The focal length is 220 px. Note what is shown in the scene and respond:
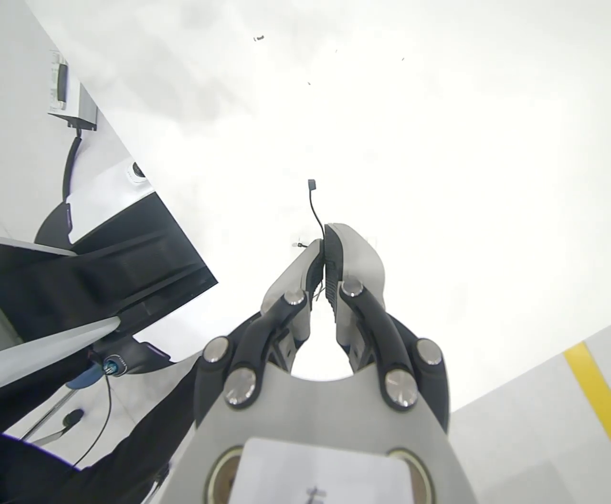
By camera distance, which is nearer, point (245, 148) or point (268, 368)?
point (268, 368)

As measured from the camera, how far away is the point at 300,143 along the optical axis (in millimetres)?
257

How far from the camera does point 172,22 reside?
25.3 cm

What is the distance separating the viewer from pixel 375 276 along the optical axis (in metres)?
0.10

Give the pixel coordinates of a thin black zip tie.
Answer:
(312, 205)

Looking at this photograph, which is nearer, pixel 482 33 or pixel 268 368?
pixel 268 368

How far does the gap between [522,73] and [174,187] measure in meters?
0.43

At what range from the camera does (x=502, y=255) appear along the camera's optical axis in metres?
0.26

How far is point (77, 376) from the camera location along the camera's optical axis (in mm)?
671

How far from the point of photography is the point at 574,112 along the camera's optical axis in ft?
0.78

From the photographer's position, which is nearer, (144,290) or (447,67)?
(447,67)

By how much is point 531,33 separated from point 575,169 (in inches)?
6.32

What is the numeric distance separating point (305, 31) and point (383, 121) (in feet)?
0.45

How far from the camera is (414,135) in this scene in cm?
25.0

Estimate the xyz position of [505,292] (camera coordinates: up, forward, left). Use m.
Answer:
(-0.069, 0.259, -0.222)

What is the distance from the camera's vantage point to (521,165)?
0.25 meters

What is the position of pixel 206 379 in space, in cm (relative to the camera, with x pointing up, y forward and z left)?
(-4.3, 6.3, 3.5)

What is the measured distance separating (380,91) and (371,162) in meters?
0.08
